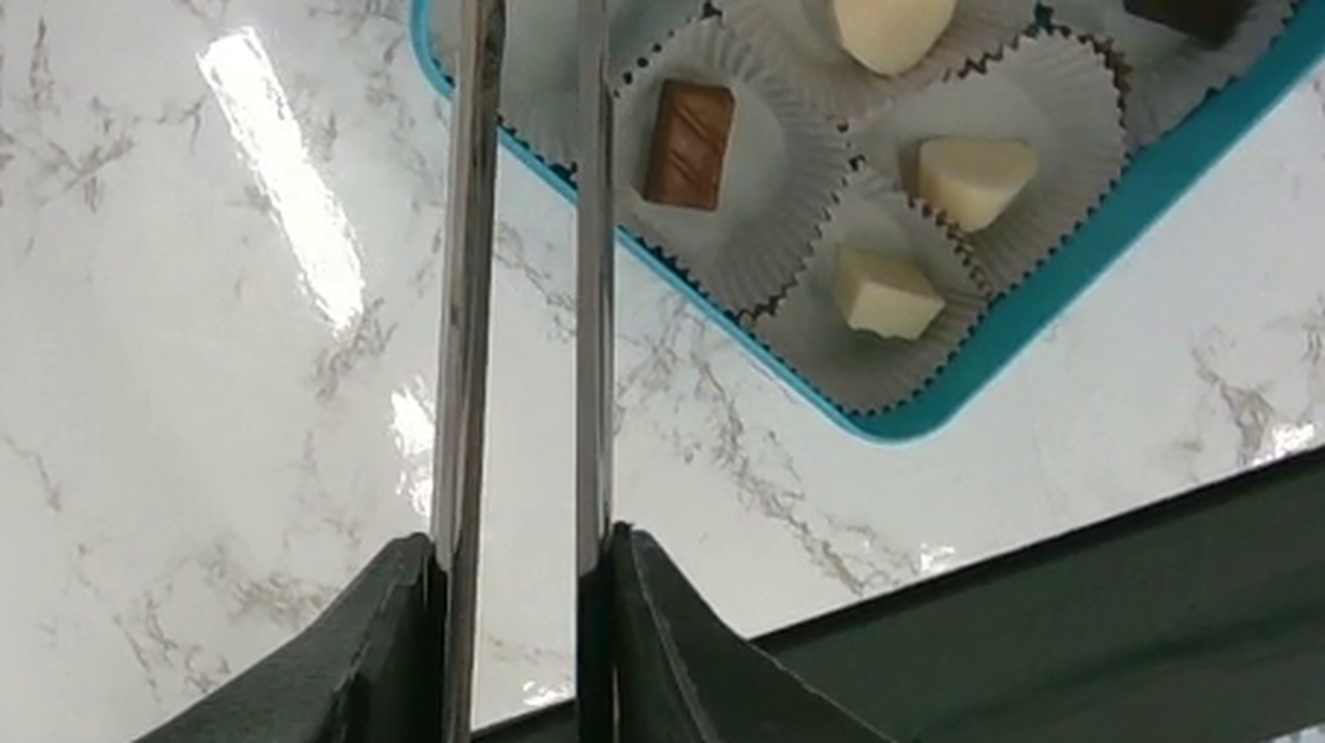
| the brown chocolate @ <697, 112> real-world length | 1.4 inches |
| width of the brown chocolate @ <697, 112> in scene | 0.8 inches |
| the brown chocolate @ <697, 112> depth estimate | 12.6 inches |
